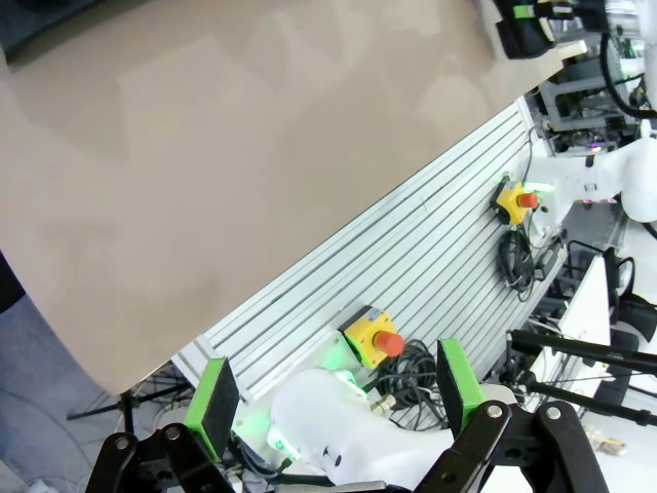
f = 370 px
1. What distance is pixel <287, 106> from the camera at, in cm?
Approx. 41.0 cm.
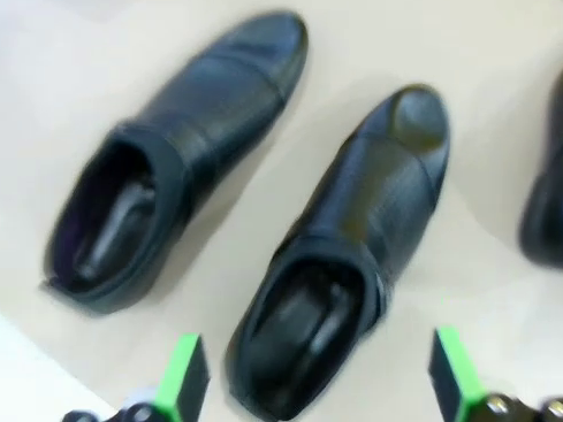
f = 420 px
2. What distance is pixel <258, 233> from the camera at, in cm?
Approx. 32.5 cm.
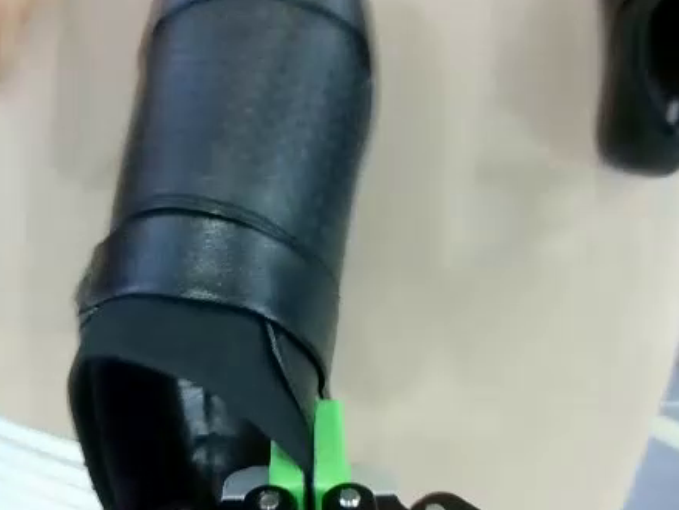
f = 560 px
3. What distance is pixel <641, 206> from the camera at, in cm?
Approx. 39.7 cm.
